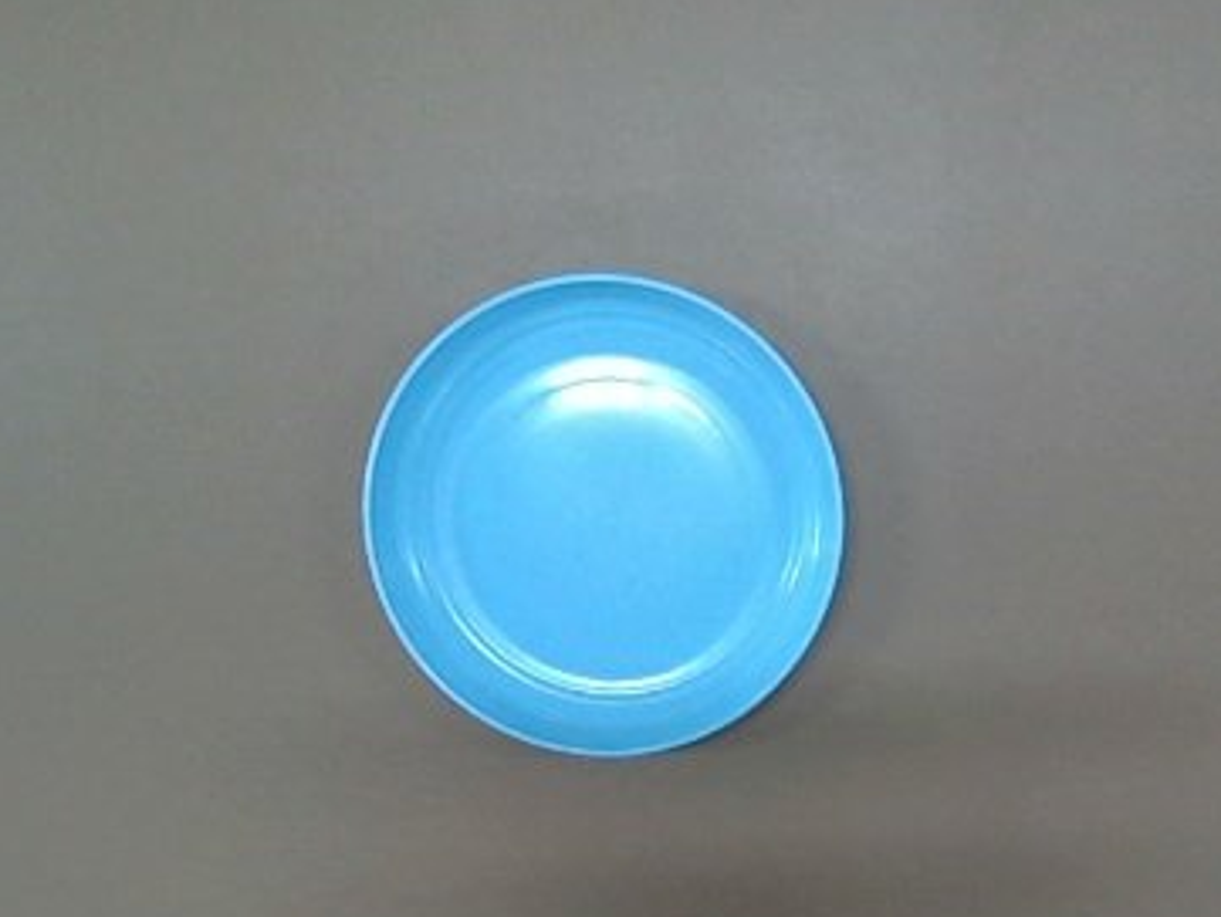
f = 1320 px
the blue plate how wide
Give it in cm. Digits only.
19.5
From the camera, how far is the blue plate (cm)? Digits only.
55.2
